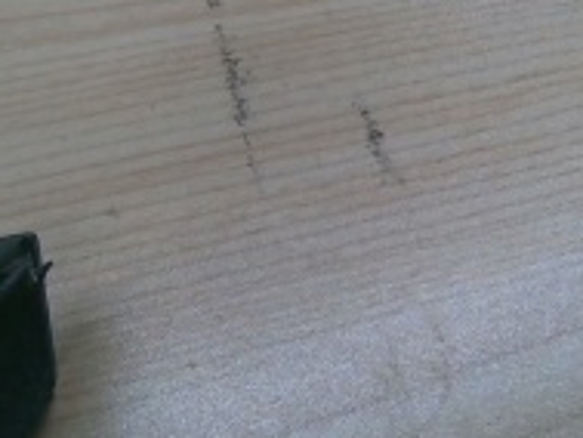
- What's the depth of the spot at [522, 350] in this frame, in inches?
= 3.8
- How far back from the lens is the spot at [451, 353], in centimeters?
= 9.8
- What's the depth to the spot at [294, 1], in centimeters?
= 12.9
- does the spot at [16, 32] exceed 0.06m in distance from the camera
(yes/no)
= yes
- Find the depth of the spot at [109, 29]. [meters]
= 0.127
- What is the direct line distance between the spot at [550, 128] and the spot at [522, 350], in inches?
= 1.6
